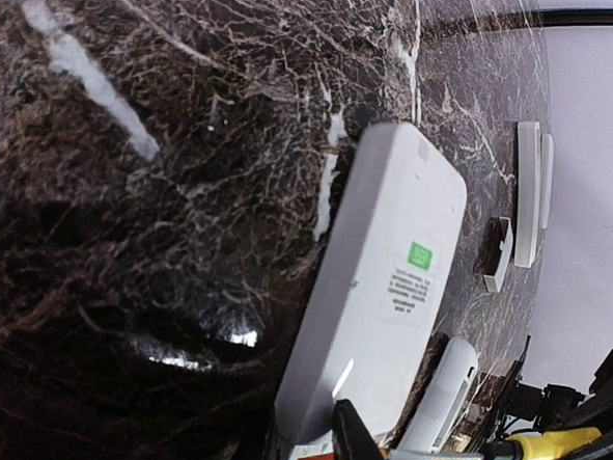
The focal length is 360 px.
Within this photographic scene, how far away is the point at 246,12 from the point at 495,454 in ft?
0.586

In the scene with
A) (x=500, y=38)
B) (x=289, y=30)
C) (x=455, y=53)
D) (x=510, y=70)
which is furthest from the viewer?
(x=510, y=70)

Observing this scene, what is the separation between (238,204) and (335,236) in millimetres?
34

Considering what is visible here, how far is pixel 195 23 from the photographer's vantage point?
0.067m

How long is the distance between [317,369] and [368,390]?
2.6cm

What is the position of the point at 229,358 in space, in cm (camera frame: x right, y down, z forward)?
(-2.0, 3.3, 8.7)

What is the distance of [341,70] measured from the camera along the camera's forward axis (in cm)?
10.3

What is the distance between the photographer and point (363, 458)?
0.213 ft

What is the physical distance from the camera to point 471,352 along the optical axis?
199 mm

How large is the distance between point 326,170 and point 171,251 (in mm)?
52

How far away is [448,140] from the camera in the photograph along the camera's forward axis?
0.167 metres

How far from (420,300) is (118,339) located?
0.323 feet

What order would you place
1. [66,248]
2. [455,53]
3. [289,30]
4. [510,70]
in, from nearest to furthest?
[66,248] → [289,30] → [455,53] → [510,70]

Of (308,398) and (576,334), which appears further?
(576,334)

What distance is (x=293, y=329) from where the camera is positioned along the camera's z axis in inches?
4.02

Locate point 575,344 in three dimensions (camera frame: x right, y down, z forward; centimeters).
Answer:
(59.9, 25.4, 60.9)

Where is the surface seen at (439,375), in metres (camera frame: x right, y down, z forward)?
(0.078, 0.085, 0.188)

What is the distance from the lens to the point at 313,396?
0.303ft

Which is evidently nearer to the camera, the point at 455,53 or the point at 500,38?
the point at 455,53

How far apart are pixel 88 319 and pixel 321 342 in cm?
6.1

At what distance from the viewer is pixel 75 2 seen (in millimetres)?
47

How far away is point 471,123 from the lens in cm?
19.3

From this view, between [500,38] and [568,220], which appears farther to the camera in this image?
[568,220]
